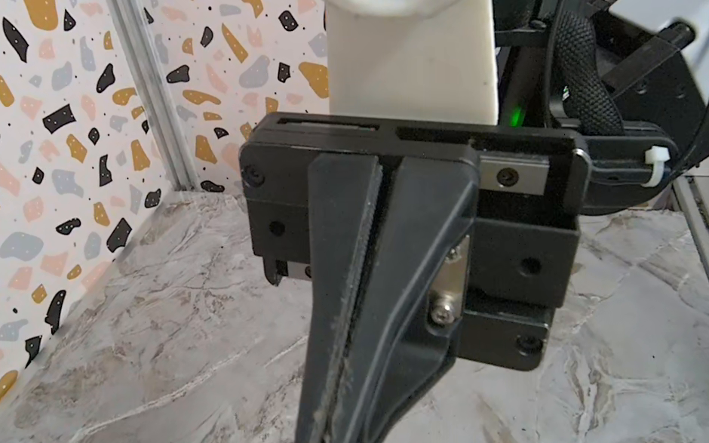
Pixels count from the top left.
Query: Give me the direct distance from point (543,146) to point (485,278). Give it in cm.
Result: The actual distance between point (543,146) and point (485,278) is close to 4cm.
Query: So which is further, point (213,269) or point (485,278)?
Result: Between point (485,278) and point (213,269), the one that lies farther from the camera is point (213,269).
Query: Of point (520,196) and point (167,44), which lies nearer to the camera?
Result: Of point (520,196) and point (167,44), nearest the camera position is point (520,196).
